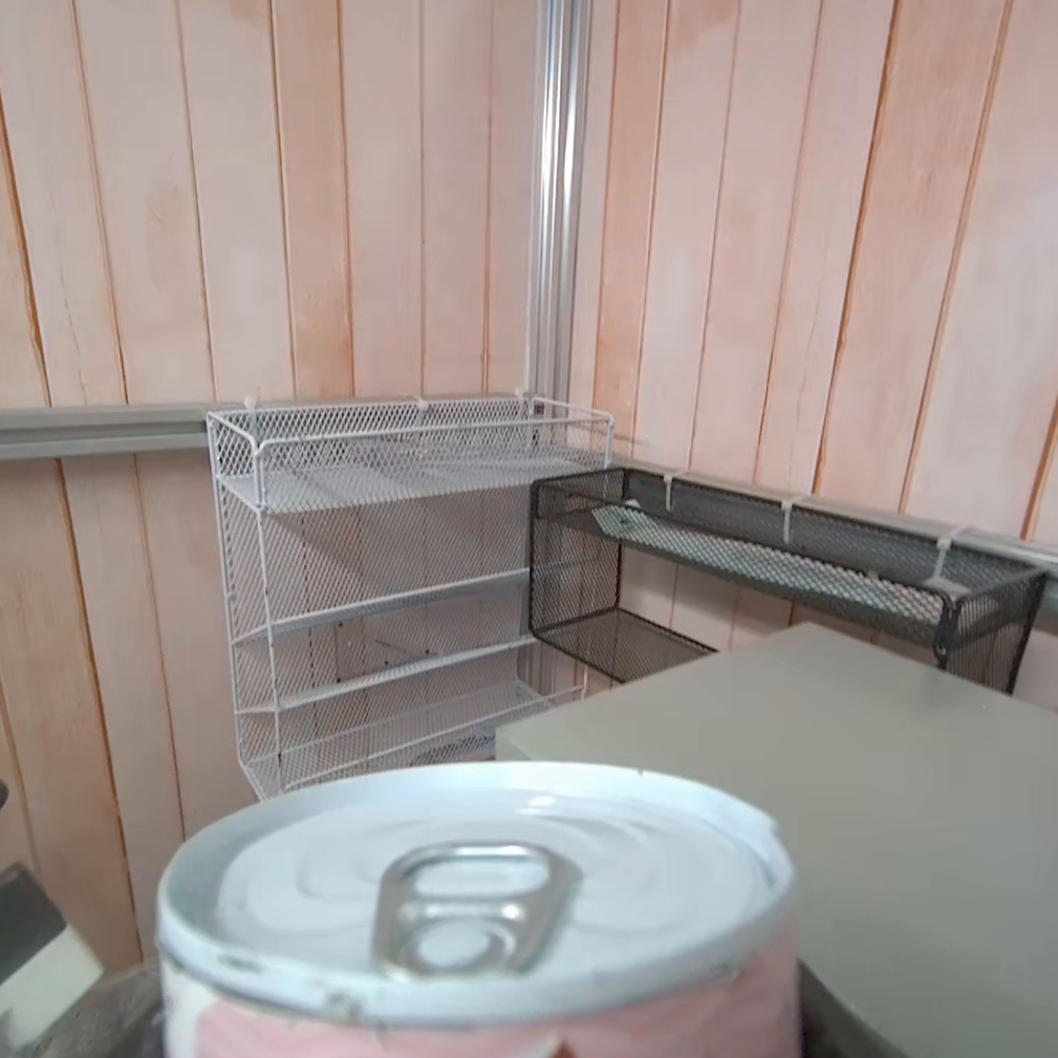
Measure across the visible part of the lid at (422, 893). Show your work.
Physical size ≈ 6.5 cm
Edges: (159, 893), (792, 893)
Apparent size = 792 − 159 = 633 px
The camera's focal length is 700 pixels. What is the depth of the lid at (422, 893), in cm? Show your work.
Depth = focal length × physical size ÷ apparent size = 700 × 6.5 ÷ 633 = 7.2 cm
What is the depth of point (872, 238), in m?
0.484
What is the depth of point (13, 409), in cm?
48.5
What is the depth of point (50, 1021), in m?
0.227
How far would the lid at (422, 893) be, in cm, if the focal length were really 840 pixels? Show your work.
Depth = focal length × physical size ÷ apparent size = 840 × 6.5 ÷ 633 = 8.6 cm
